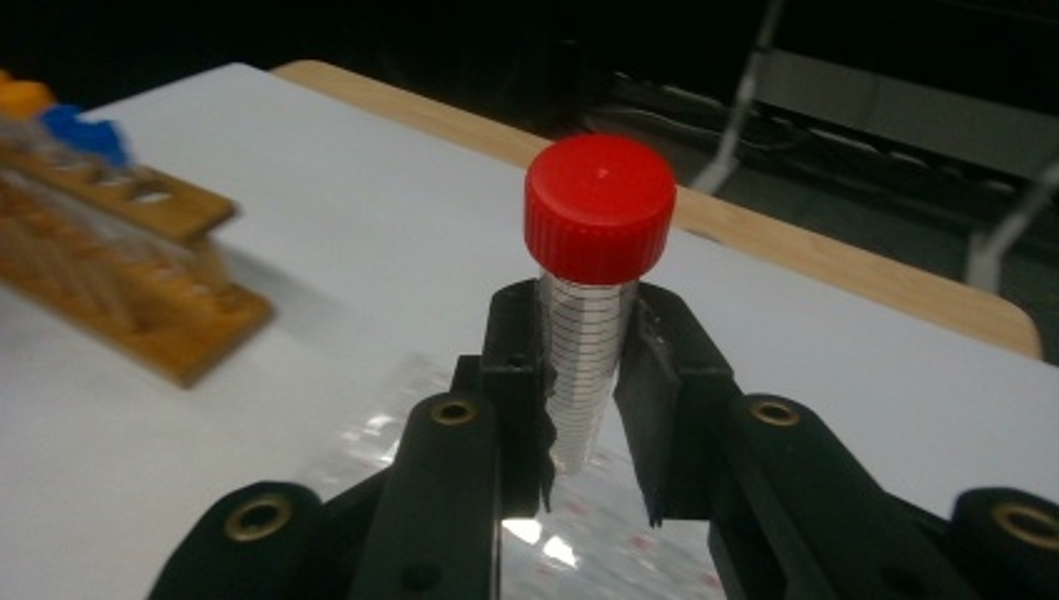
In image terms, which way, right or left, should the gripper shift to go from the red cap near (600,186) over to the orange cap near (28,96)? Answer: left
From the camera's perspective, is 'to the left of the red cap near (600,186)' a wrong description of where the orange cap near (28,96) is? Answer: no
